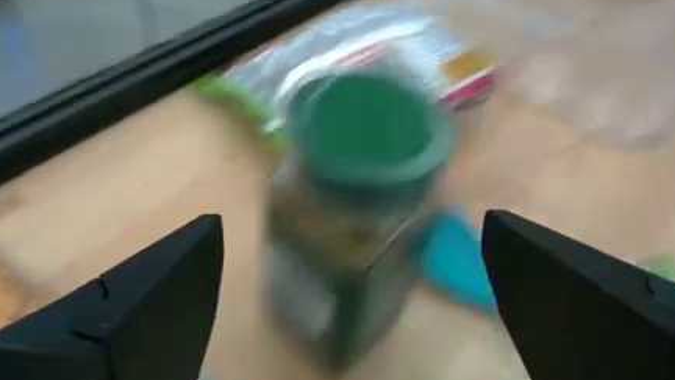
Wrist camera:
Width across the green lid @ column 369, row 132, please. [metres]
0.043
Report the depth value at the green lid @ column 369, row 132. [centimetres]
13.0
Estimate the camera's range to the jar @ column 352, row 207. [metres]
0.125
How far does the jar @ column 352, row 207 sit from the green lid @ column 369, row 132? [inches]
0.8
